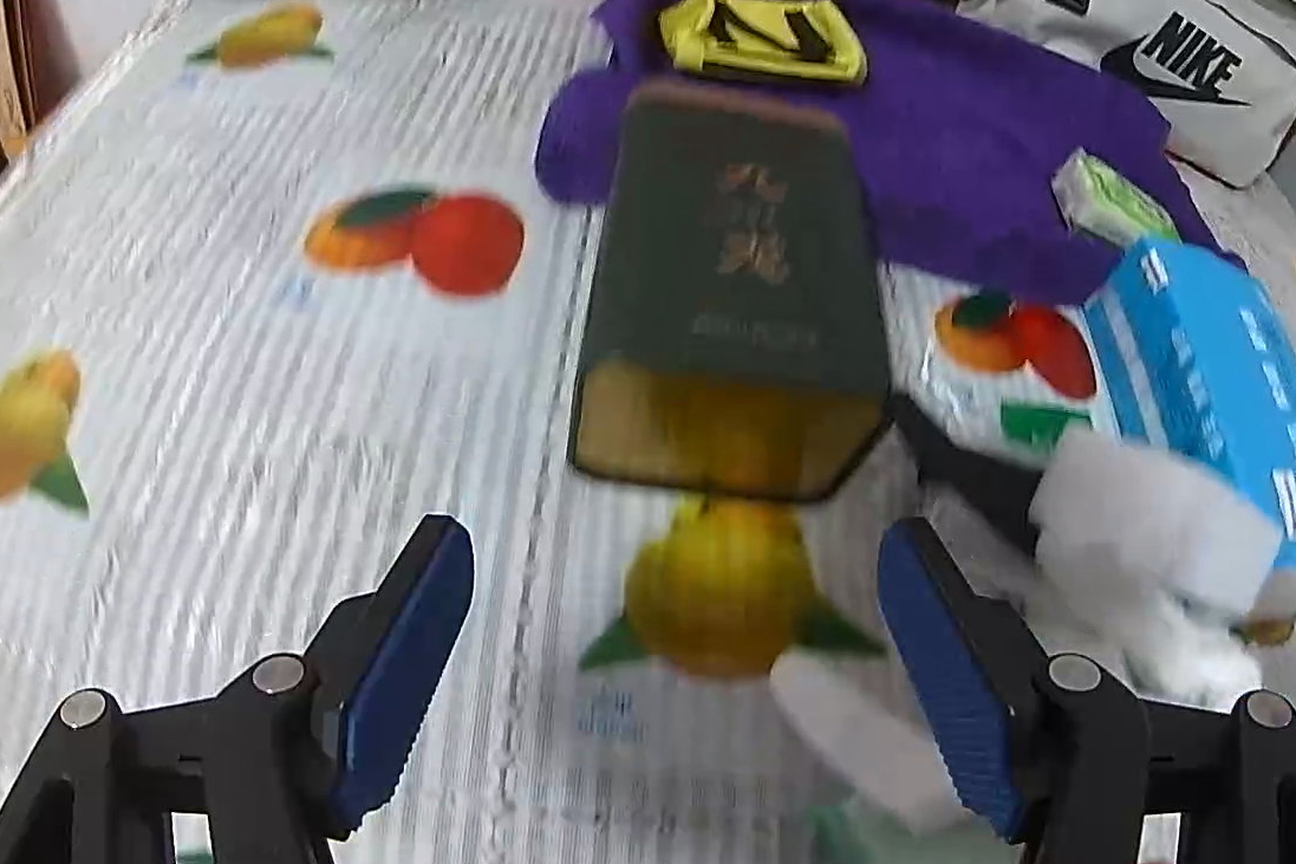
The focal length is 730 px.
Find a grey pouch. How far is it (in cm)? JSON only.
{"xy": [1138, 41], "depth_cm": 38.7}
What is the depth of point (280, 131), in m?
0.277
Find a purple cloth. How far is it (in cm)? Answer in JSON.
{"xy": [984, 148], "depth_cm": 36.3}
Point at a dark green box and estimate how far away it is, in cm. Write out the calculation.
Pixel: (730, 290)
Edge pixels: (595, 274), (885, 327)
Size in the image = sqrt((885 - 595)^2 + (327 - 274)^2) = 295 px
True size: about 7.6 cm
Depth = focal length * true size / size in the image = 730 * 7.6 / 295 = 18.8 cm
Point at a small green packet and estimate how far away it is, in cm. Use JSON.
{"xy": [1114, 201], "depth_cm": 30.7}
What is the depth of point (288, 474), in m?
0.190
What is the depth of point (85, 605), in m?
0.147
